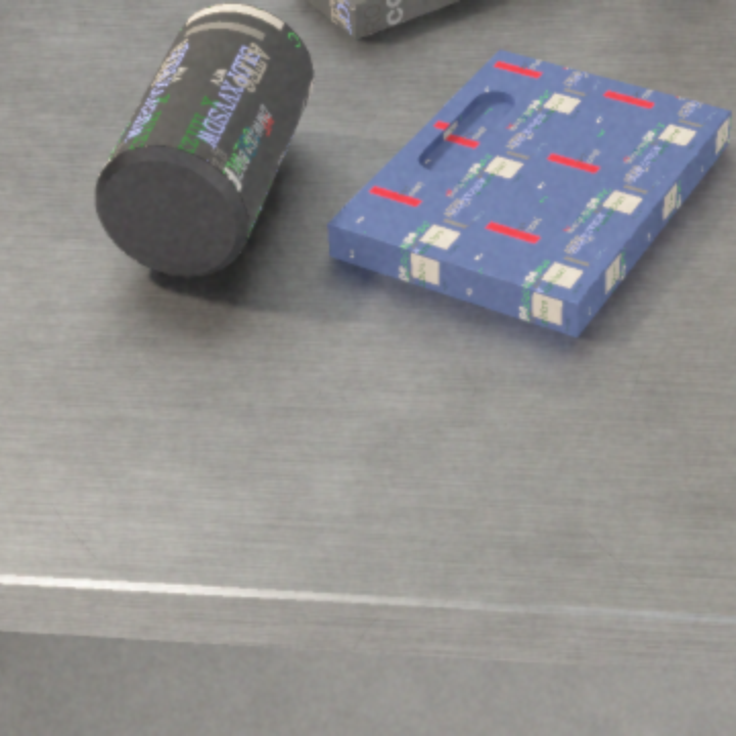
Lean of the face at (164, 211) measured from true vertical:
0 deg
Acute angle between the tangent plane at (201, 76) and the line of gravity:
88 deg
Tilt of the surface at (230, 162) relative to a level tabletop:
49 deg
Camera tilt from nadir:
49 deg
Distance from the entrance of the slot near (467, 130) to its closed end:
5 millimetres
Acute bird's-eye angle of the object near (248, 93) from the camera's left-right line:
77 deg
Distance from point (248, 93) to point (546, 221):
137 millimetres
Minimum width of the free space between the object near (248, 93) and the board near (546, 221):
29 millimetres
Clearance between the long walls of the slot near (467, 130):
19 millimetres
